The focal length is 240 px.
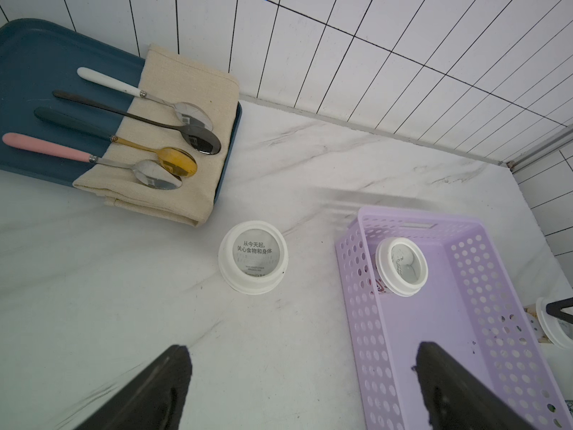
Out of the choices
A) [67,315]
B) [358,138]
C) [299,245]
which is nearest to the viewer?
[67,315]

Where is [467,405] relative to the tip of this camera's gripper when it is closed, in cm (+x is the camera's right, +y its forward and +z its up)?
(4.8, -2.8, 0.0)

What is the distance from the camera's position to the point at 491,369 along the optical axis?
35.6cm

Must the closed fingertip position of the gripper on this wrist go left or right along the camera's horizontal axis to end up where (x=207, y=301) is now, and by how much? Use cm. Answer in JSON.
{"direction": "left", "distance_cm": 9.3}

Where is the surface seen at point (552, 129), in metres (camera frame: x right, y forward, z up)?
(0.684, 0.595, 0.206)

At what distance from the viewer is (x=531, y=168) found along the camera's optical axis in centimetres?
63.7

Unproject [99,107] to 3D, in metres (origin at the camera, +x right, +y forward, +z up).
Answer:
(-0.245, 0.327, 0.132)

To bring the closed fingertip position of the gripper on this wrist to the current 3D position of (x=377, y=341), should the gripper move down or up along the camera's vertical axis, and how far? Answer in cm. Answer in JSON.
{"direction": "down", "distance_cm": 7.9}

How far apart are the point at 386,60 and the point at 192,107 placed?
0.339 m

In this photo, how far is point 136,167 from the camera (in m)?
0.299

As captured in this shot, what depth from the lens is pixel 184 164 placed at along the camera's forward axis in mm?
322

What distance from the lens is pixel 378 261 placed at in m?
0.302

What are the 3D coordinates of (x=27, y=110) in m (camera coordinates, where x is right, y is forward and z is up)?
(-0.310, 0.302, 0.117)

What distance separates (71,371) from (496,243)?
2.403 feet

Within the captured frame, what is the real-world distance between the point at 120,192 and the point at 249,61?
0.284m

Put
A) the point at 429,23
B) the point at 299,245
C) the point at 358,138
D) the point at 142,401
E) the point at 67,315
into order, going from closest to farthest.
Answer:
the point at 142,401, the point at 67,315, the point at 299,245, the point at 429,23, the point at 358,138

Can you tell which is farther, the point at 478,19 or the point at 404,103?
the point at 404,103

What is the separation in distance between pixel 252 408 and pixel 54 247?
0.257 m

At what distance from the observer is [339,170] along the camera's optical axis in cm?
44.5

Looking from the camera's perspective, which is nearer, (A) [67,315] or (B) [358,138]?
(A) [67,315]

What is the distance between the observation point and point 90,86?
34.2 centimetres

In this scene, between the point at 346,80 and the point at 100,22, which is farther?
the point at 346,80

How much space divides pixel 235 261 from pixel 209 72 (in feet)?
0.988

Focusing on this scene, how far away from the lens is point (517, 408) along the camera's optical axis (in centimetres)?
31.8

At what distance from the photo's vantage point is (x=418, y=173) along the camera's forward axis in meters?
0.524

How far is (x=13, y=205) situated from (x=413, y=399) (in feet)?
1.680

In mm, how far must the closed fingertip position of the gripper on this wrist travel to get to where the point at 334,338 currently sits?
245
